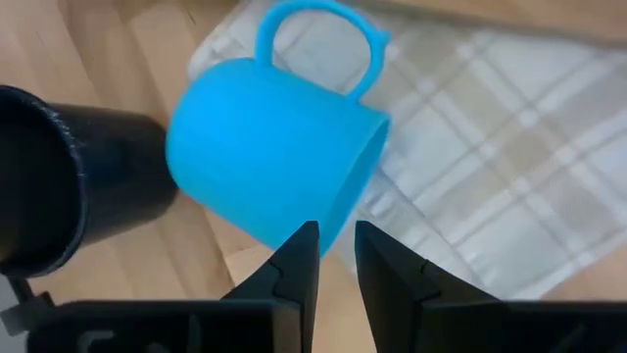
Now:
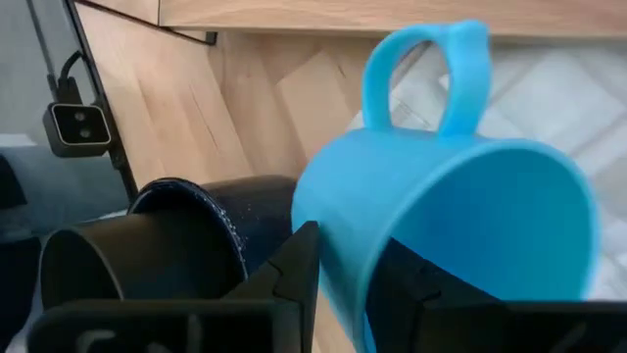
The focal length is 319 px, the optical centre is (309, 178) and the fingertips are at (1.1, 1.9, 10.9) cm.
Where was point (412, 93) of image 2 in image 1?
[244, 32]
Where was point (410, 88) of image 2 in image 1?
[243, 27]
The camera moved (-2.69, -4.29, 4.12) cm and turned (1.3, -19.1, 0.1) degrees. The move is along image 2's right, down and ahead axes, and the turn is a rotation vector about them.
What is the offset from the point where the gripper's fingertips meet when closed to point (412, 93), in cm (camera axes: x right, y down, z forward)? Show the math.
In image 1: (244, 32)
Lens distortion: small
With the camera's turn undone = (244, 32) rotated by (-1.3, 19.1, -0.1) degrees = (351, 42)
Parallax in x = 351 − 412 = -61 px
Pixels from centre = 351 − 309 = 42 px
Depth = (focal length × move right − pixels from centre × move ahead) ÷ parallax = (319 × (-2.69) − 42 × 4.12) ÷ (-61) = (-858.11 − 173.04) ÷ (-61) = -1031.15 ÷ (-61) = 16.9 cm
Right of the camera = (x − centre x) × depth ÷ focal length = (412 − 309) × 16.9 ÷ 319 = 5.5 cm
Down from the camera = (y − centre y) × depth ÷ focal length = (93 − 178) × 16.9 ÷ 319 = -4.5 cm
From the fingertips = (right, down, depth) − fingertips = (5.5, -4.5, 16.9) − (1.1, 1.9, 10.9) = (4.4, -6.4, 6.0) cm
Is that point where the fingertips would close? no
